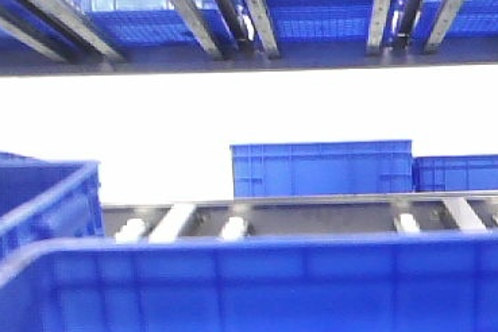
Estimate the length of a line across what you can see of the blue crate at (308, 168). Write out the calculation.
Physical size ≈ 39.8 cm
Opposite edges: (234, 171), (411, 166)
Size in the image = √((411 - 234)² + (171 - 166)²) = 177 px
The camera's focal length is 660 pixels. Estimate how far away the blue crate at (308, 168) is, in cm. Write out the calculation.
Distance = focal length · physical size / size in the image = 660 · 39.8 / 177 = 148.4 cm
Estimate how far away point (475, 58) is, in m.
1.967
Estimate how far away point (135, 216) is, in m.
1.145
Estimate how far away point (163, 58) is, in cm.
200.1
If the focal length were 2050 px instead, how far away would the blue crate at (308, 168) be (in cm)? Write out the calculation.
Distance = focal length · physical size / size in the image = 2050 · 39.8 / 177 = 461.0 cm
